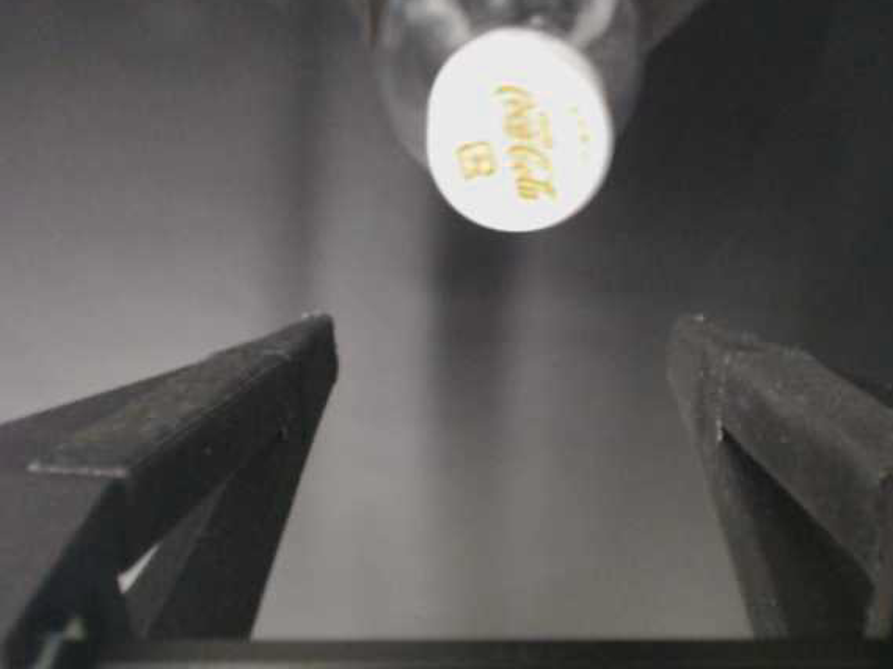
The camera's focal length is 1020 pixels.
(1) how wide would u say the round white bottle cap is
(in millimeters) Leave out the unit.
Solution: 32
